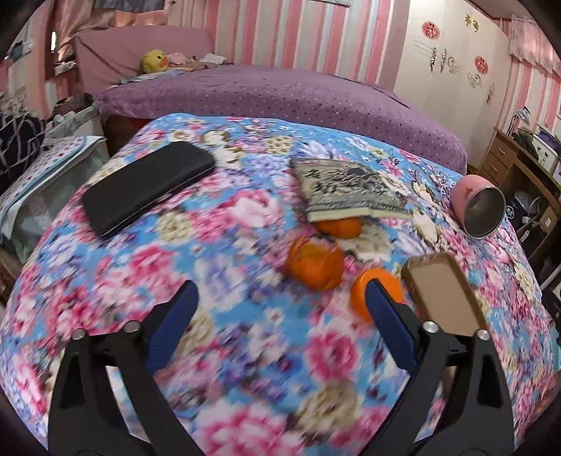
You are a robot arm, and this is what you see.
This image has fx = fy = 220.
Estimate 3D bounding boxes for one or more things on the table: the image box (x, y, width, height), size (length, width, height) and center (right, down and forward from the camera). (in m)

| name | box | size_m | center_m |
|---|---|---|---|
| orange fruit | [286, 237, 58, 53] | [0.038, 0.026, 0.023] | [0.022, 0.027, 0.142] |

